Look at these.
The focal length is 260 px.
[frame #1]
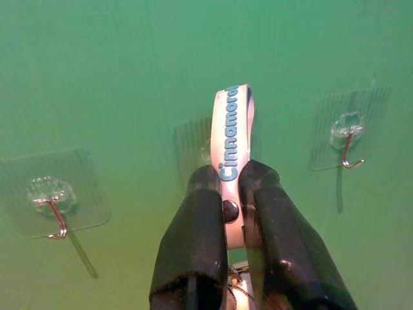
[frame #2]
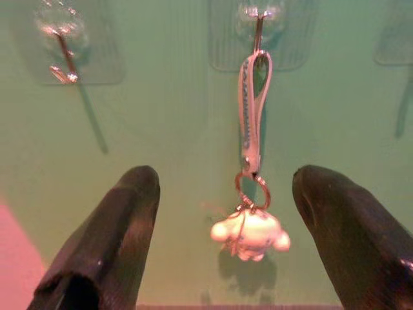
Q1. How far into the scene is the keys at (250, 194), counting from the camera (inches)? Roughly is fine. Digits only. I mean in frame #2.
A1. 7

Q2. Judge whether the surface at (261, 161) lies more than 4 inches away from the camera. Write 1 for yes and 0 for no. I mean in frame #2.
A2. 1

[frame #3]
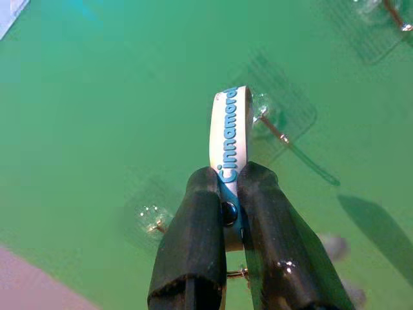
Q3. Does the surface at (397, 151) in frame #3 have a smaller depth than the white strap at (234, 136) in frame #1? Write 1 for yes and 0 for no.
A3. 0

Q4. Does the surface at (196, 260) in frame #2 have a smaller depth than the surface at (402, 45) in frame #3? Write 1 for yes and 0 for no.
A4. 0

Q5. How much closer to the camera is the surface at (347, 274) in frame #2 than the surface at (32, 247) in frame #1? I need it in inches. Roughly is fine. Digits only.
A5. 3

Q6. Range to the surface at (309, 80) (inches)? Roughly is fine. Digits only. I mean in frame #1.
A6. 5

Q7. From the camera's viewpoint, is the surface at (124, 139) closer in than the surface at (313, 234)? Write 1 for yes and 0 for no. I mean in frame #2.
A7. 0

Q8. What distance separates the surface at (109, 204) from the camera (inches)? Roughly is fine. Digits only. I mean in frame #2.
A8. 3

